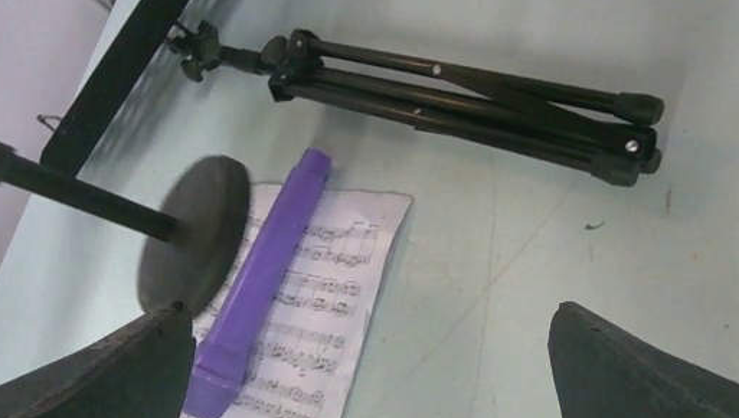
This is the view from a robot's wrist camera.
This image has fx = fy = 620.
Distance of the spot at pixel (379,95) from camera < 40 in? Yes
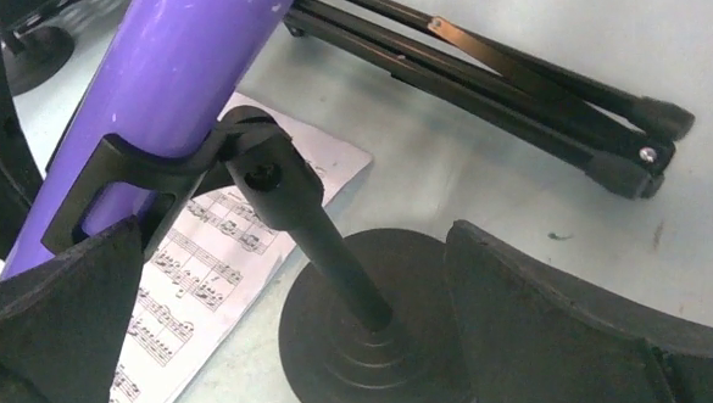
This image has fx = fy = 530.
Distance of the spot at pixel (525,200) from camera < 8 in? No
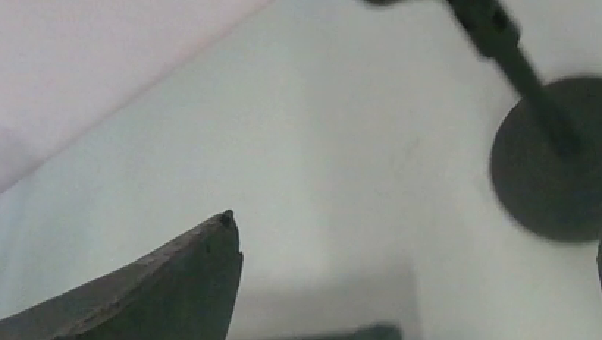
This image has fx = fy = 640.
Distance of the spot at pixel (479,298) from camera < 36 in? Yes
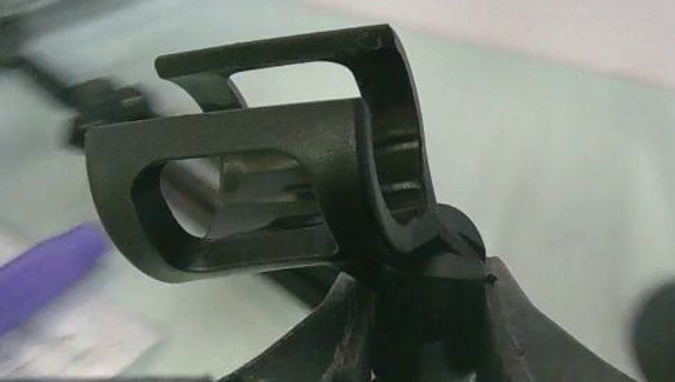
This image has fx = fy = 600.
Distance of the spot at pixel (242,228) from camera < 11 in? Yes
